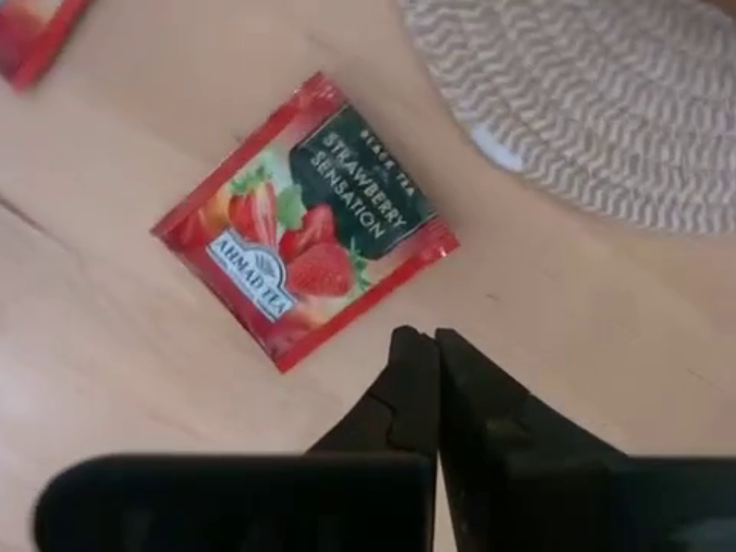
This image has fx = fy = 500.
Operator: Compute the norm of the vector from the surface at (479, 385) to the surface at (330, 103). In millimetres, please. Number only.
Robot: 101
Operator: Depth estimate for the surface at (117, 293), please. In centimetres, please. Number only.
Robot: 17.5
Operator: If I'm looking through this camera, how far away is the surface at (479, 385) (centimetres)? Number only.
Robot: 7.6
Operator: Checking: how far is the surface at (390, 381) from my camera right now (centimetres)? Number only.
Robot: 7.8
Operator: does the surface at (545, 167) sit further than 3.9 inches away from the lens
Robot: yes
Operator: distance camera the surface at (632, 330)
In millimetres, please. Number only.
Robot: 160
